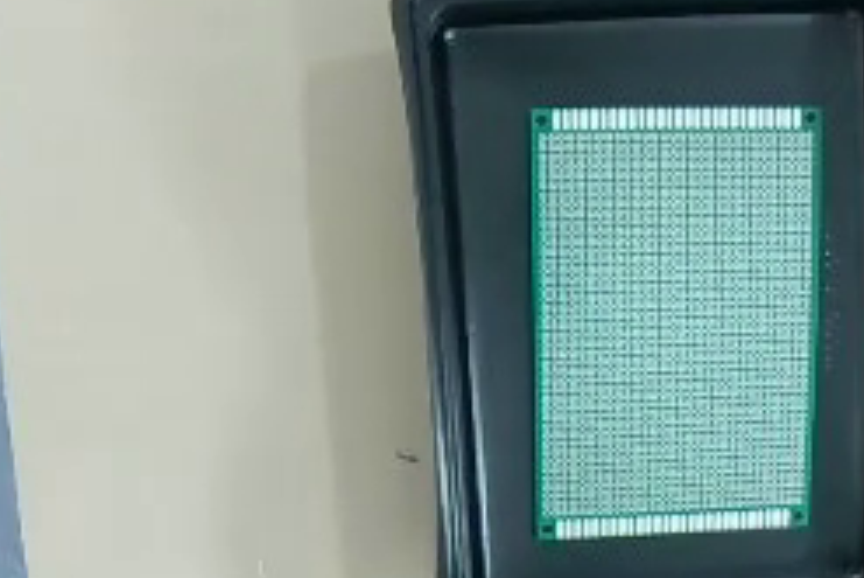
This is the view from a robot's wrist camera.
the green board at (x=673, y=215) span: 11.9 cm.
the green board at (x=673, y=215) width estimate: 7.9 cm.
viewer distance to the green board at (x=673, y=215): 32.9 cm.
